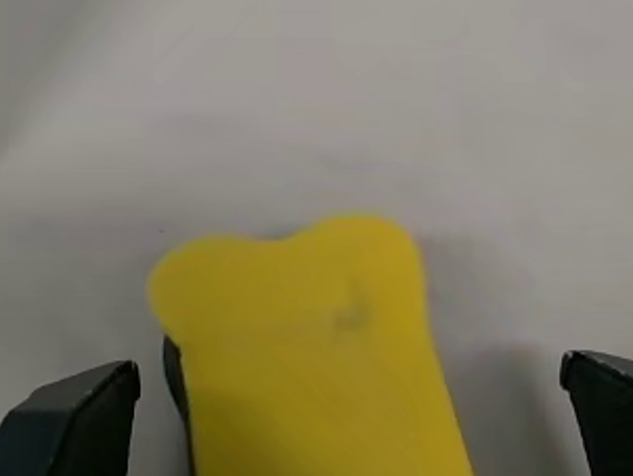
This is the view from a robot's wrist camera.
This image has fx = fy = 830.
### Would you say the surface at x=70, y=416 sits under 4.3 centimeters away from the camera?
no

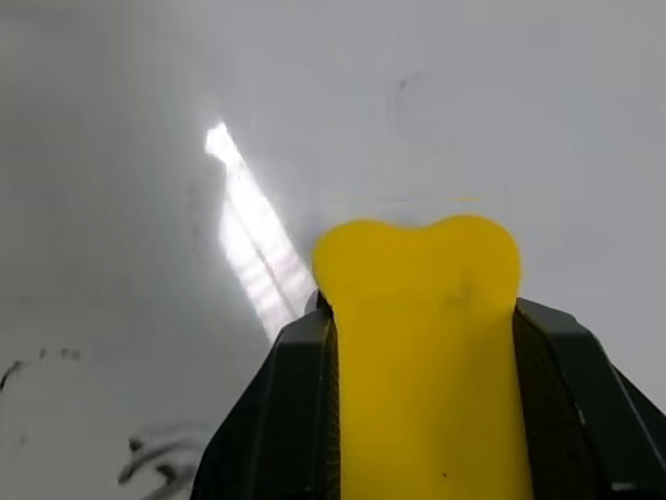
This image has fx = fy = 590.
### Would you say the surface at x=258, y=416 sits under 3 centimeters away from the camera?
no

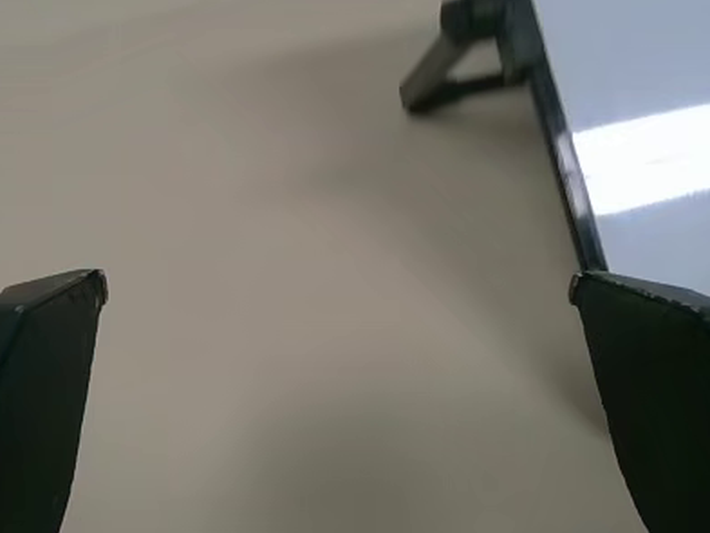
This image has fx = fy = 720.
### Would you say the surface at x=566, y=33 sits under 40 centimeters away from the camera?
yes

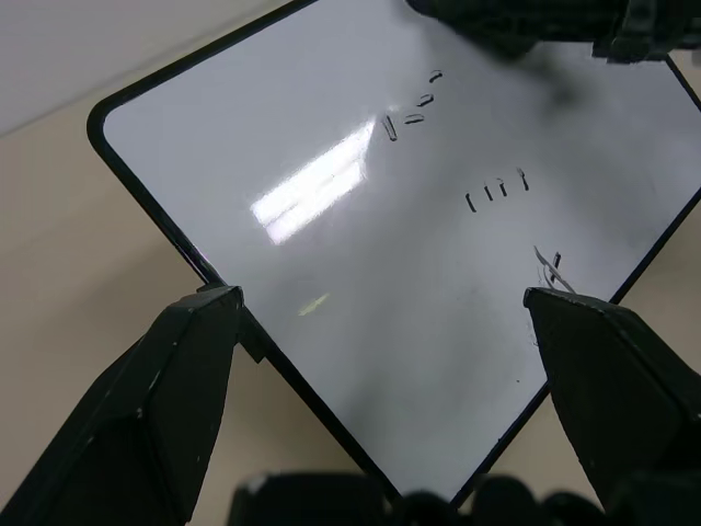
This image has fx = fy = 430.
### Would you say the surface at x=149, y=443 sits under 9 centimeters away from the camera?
yes

